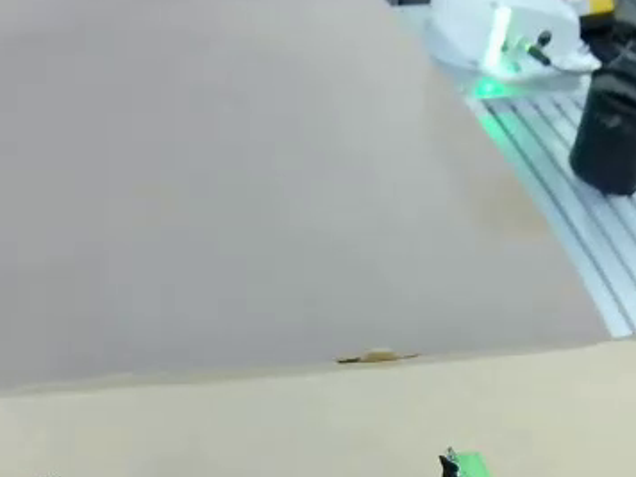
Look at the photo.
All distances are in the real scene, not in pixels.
> How much is the distance from the spot at pixel (399, 179) to the spot at pixel (431, 16)?
approx. 0.442 m
> How far does the spot at pixel (59, 45) lie from the point of view of this shot?
approx. 0.510 m
> Is the spot at pixel (270, 242) or the spot at pixel (313, 16) the nearer one?
the spot at pixel (270, 242)
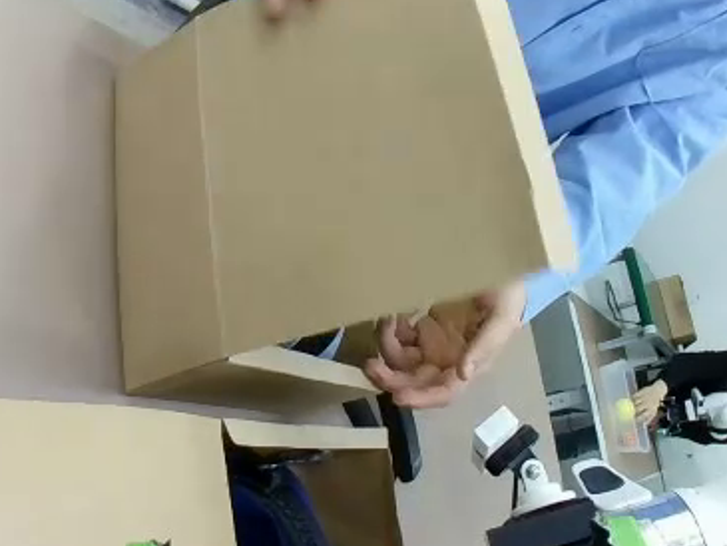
> How much is the distance from the box at (28, 535) to the spot at pixel (712, 277)?
approx. 3.425 m
> How far does the box at (28, 535) lie from the point of view of this shot?
approx. 0.232 m
> Is the spot at pixel (423, 252) or the spot at pixel (618, 339) the nearer one?
the spot at pixel (423, 252)
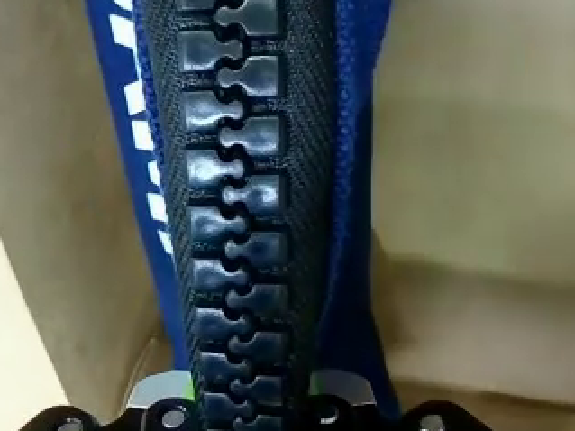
> How much is the distance from the navy pouch at (237, 91) to the spot at pixel (255, 255)?
approx. 0.022 m
> How far does the spot at pixel (17, 65) lie from the point of view of this shot?
approx. 0.161 m
> Is the spot at pixel (554, 179) or the navy pouch at (237, 91) the nearer one?
the navy pouch at (237, 91)
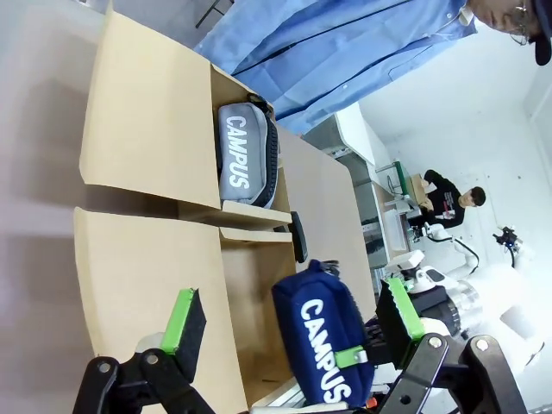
> How much is the distance from the grey pouch at (242, 159) to the spot at pixel (59, 145)?
approx. 0.254 m
> How far does the grey pouch at (242, 159) lie from the point of view of this shot?
approx. 0.451 m
> Is the spot at pixel (59, 145) or the spot at pixel (286, 134) the nearer one?
the spot at pixel (59, 145)
